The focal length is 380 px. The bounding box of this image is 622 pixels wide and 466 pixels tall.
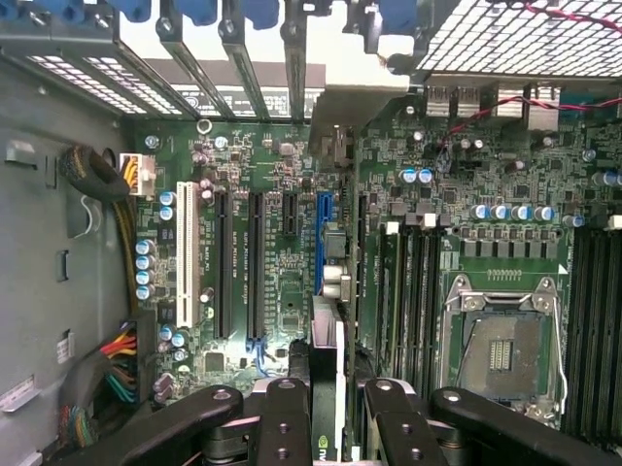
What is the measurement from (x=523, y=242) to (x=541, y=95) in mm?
86

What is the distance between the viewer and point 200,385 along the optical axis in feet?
0.791

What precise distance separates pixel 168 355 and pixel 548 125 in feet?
0.851

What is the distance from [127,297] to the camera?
0.775 feet

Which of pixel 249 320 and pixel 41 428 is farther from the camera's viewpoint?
pixel 249 320

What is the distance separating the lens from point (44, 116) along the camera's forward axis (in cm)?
16.0

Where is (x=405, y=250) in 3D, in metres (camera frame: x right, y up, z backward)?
(0.059, -0.008, -0.236)

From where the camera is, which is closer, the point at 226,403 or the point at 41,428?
the point at 226,403

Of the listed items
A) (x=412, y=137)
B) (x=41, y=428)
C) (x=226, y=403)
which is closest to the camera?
(x=226, y=403)

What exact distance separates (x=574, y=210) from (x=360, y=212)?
13.8 centimetres

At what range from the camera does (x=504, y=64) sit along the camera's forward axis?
18.5 centimetres

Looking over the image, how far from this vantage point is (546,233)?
0.788 feet

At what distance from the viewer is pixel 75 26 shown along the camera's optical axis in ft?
0.399

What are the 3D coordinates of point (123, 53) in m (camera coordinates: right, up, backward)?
(-0.065, 0.065, -0.133)

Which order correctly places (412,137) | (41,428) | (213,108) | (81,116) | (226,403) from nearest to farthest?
(226,403), (41,428), (81,116), (213,108), (412,137)

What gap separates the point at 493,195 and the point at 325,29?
163mm

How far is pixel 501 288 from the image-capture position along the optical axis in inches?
9.50

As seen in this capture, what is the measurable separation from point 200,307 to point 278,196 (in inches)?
3.29

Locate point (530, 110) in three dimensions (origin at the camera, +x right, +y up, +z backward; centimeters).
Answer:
(11.9, 6.9, -20.5)

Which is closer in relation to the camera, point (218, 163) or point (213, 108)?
point (213, 108)

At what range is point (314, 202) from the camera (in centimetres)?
23.6

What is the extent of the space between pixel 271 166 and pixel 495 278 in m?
0.157

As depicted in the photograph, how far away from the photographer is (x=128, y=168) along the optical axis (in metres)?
0.207
